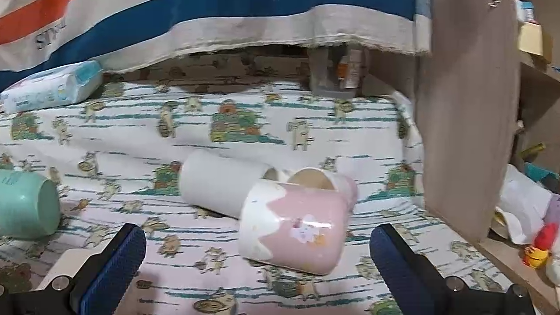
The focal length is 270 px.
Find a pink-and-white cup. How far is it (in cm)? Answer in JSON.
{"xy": [291, 226], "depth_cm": 22.0}
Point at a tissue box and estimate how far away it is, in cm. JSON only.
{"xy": [62, 85], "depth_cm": 34.7}
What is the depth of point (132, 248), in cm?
9.5
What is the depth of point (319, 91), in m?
0.406
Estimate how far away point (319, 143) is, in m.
0.413
